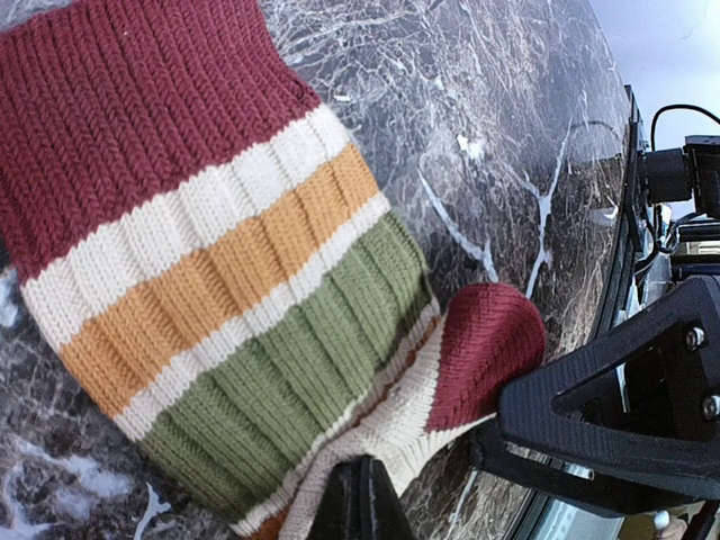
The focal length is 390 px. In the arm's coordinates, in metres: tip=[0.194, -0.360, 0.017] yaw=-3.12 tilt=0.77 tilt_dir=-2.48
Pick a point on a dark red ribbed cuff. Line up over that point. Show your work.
Dark red ribbed cuff: pixel (131, 95)
Where the gripper would land: (331, 457)
Gap right in the image ≈ -0.052 m
Gap up in the image ≈ 0.085 m
Image right, in the arm's axes = (cos(yaw), sin(yaw)) = (cos(-3.12), sin(-3.12)) = (-1.000, -0.022)
Image up, in the arm's axes = (-sin(yaw), cos(yaw)) = (0.022, -1.000)
Move = gap right · image right + gap up · image up = -0.052 · (-1.000, -0.022) + 0.085 · (0.022, -1.000) = (0.054, -0.084) m
Target = tip + move = (0.194, -0.360) + (0.054, -0.084) = (0.248, -0.444) m
Length of the move = √(0.054² + (-0.084)²) = 0.100 m
Lined up already (within 0.02 m)? 0.100 ≥ 0.02, so no
